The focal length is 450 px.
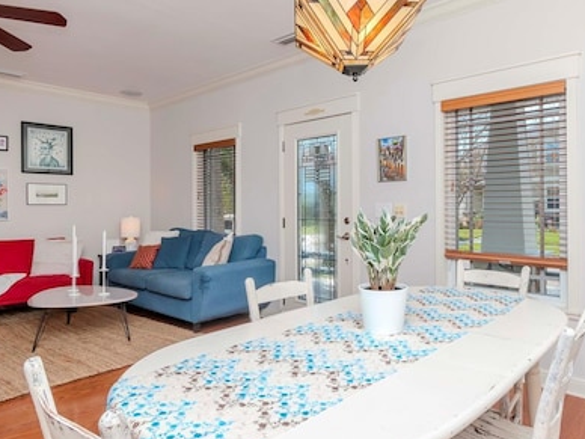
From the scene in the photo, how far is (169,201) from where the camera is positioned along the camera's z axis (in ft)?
20.4

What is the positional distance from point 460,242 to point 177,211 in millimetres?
4021

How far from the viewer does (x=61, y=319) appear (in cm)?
475

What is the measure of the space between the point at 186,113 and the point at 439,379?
5.34m

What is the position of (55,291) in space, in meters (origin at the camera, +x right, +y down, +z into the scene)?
(-2.09, 0.64, 4.32)

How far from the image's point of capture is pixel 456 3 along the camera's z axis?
9.91 feet

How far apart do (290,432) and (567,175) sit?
2.46 meters

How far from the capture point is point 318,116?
414 centimetres

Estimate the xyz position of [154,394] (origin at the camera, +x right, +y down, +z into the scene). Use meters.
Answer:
(-0.32, 0.42, 1.14)

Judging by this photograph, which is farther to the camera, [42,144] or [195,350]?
[42,144]

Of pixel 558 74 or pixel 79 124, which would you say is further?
pixel 79 124

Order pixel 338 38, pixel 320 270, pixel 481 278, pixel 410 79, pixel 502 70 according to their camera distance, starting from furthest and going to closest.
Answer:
1. pixel 320 270
2. pixel 410 79
3. pixel 502 70
4. pixel 481 278
5. pixel 338 38

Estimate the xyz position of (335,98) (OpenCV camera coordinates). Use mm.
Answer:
(398, -1091, 3988)

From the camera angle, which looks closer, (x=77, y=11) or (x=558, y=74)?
(x=558, y=74)

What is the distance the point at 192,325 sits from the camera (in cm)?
448

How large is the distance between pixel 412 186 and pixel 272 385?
8.29 ft

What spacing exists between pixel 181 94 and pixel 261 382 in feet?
17.2

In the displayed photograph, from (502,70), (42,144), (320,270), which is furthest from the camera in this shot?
(42,144)

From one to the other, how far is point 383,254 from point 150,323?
3600 mm

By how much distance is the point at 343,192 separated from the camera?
3.97 m

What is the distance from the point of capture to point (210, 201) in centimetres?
564

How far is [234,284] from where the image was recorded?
441 cm

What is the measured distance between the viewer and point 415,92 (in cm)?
335
